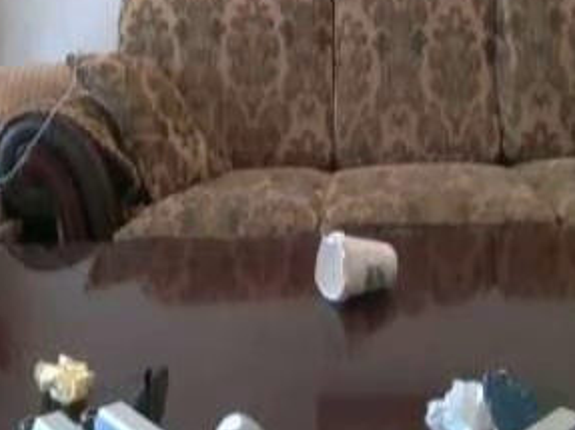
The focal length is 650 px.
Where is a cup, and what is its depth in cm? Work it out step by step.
Position in the image: (353, 267)
Edges: (318, 263), (396, 280)
Size in pixels = sqrt((396 - 318)**2 + (280 - 263)**2) = 80 px
Real size ~ 10.8 cm
Distance from the camera = focal length * real size / size in pixels = 650 * 10.8 / 80 = 87.8 cm
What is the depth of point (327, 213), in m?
1.57
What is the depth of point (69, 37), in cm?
250.4
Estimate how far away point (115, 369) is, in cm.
71.1
